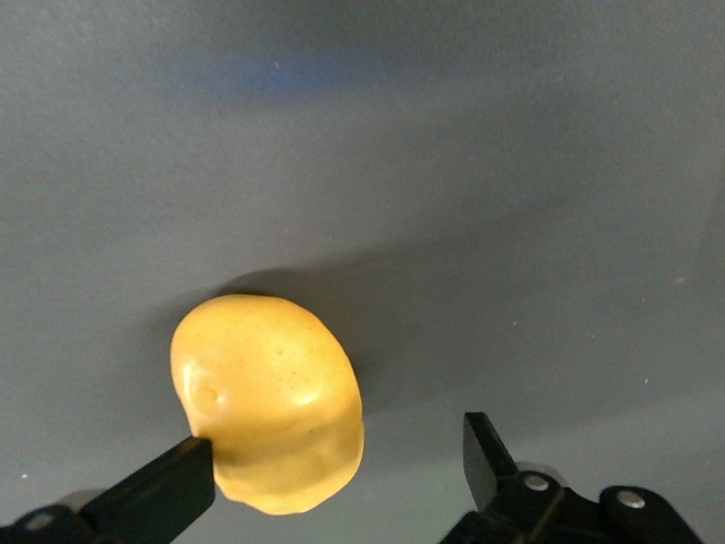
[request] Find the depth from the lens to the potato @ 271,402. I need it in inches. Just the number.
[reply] 5.4
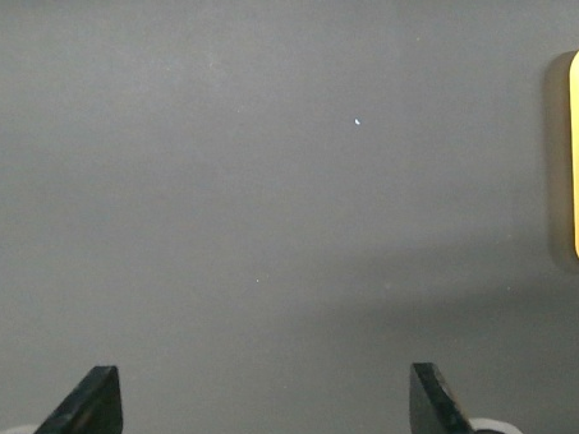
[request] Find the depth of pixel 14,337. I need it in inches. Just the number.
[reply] 25.3
